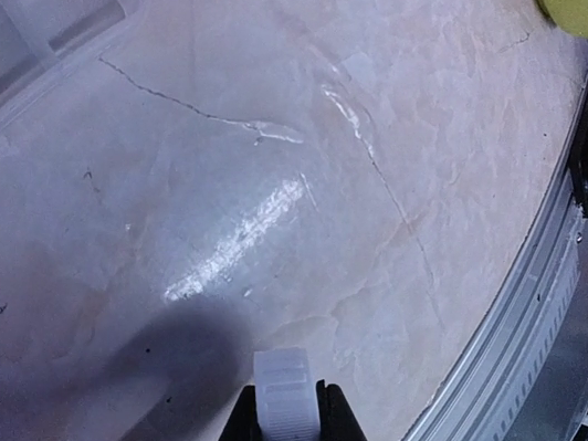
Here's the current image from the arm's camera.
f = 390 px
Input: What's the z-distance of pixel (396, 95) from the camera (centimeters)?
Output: Approximately 13.8cm.
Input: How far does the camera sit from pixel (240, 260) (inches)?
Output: Approximately 4.2in.
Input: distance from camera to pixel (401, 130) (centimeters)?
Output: Approximately 14.1cm.
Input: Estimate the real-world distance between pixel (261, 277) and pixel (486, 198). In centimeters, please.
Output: Approximately 13.1cm.
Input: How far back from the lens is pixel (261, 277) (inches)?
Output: Approximately 4.4in.
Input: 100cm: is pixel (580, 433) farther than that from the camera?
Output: No.
